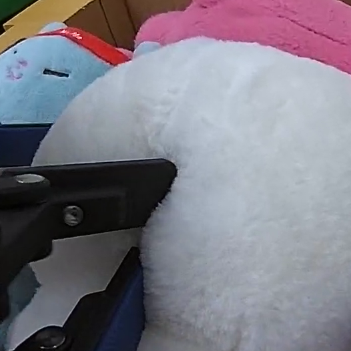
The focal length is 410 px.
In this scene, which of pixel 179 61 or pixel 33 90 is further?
pixel 33 90

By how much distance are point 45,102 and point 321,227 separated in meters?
0.16

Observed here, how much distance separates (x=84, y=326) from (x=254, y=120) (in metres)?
0.07

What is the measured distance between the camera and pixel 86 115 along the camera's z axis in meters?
0.12

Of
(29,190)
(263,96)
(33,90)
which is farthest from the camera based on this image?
(33,90)

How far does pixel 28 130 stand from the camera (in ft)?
0.52

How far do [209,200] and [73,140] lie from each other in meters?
0.05

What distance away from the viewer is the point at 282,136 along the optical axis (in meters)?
0.10

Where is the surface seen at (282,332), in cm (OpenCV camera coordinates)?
(2.5, 3.9, 9.3)

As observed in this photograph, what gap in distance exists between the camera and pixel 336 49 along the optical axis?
0.609 ft

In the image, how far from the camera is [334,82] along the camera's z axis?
10.7cm

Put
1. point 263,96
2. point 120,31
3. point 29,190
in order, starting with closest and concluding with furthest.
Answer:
1. point 29,190
2. point 263,96
3. point 120,31

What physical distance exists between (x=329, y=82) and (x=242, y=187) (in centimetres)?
4.0

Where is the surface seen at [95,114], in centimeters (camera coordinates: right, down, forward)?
(-2.4, -1.8, 12.0)

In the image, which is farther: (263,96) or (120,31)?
(120,31)

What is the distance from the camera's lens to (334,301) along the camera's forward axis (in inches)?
3.64

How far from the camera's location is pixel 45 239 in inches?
3.37

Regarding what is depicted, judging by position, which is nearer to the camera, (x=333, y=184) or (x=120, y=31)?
(x=333, y=184)

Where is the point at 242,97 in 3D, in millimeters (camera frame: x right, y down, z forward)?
(18, -21, 107)

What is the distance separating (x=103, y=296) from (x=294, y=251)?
46 millimetres

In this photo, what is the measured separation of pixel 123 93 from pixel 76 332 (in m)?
0.07

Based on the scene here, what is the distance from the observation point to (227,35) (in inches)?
8.20

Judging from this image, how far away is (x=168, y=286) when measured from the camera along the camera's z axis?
0.10 metres
